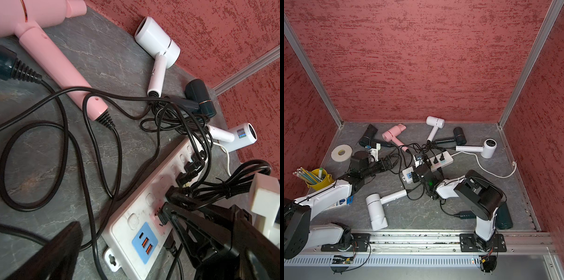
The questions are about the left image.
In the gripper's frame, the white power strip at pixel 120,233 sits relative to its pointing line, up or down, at 9.3 cm down.
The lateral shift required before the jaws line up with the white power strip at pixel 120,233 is 4.6 cm left.
